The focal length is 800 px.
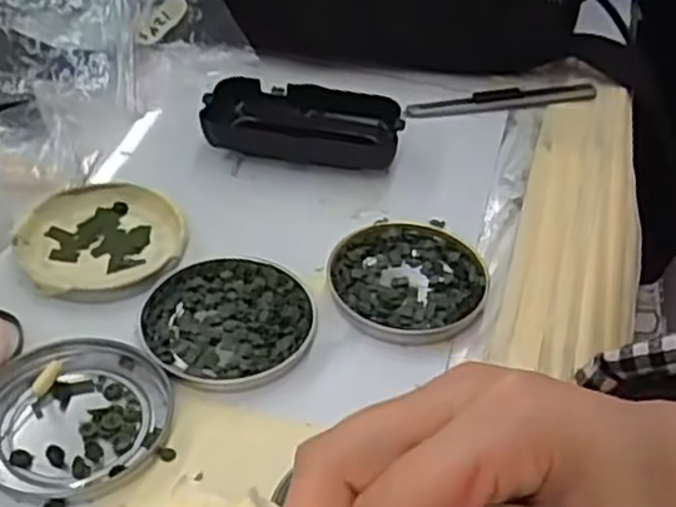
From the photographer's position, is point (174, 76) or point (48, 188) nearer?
point (48, 188)

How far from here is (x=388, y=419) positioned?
0.195m

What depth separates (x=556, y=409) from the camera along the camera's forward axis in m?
0.183

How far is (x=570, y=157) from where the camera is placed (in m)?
0.493

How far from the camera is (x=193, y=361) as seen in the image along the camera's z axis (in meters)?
0.366

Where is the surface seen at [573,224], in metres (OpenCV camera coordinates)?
(0.131, -0.014, 0.442)

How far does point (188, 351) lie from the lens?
37.0cm

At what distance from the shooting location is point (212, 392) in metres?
0.352

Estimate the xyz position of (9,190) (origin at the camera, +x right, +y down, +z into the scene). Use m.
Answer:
(-0.167, -0.029, 0.435)

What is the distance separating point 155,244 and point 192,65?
0.177m

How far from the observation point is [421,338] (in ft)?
1.231

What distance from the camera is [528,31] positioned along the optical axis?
0.577m

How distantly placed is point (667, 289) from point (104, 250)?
123.8cm

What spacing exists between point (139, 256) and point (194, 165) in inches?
3.32

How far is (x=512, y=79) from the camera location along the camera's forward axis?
555mm

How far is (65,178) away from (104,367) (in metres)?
0.126

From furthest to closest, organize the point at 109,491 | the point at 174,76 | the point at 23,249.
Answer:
the point at 174,76
the point at 23,249
the point at 109,491

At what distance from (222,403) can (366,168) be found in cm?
18.4

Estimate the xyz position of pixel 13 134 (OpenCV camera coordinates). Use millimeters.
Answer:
(-181, -63, 482)

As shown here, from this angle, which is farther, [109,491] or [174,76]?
[174,76]

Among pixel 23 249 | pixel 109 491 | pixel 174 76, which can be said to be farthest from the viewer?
pixel 174 76

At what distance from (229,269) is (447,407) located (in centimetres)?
22.7
